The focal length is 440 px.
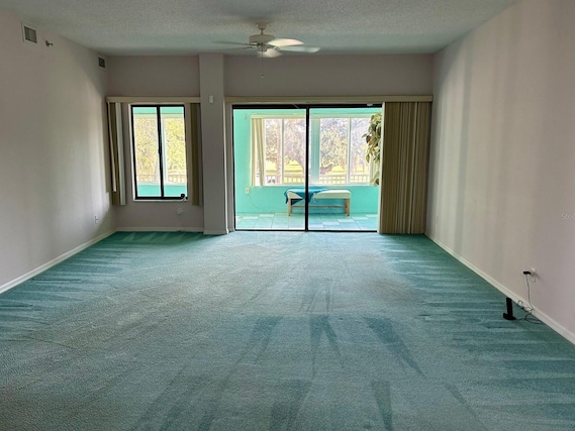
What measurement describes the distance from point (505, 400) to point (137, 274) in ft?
12.0

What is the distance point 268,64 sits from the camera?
6.58 m

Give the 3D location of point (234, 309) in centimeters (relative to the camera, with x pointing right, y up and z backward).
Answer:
(-45, -80, -372)

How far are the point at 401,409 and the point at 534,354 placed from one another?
1217 millimetres

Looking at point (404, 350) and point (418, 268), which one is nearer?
point (404, 350)

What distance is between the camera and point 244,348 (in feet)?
9.89

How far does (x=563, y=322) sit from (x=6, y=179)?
16.4 feet

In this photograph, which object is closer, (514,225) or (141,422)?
(141,422)

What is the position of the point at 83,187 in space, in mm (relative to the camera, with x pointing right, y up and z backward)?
(-2753, 382, -5803)

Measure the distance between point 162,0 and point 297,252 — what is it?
3263 mm

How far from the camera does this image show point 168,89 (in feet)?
21.7

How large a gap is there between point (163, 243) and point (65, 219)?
1330mm

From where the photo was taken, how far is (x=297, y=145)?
9.22 metres

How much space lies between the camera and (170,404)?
2363 mm

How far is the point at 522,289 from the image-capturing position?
3881 mm

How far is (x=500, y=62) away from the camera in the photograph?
4.36 metres

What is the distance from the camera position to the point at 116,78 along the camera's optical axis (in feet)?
21.6

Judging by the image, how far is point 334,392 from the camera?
8.20 feet

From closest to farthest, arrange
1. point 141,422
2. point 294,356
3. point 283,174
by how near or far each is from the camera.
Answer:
1. point 141,422
2. point 294,356
3. point 283,174

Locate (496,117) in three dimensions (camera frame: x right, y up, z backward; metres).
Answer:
(2.09, 0.98, -4.42)

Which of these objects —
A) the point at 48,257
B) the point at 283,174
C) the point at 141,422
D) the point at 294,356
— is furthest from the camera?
the point at 283,174

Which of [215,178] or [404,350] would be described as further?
[215,178]

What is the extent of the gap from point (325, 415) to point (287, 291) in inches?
76.5
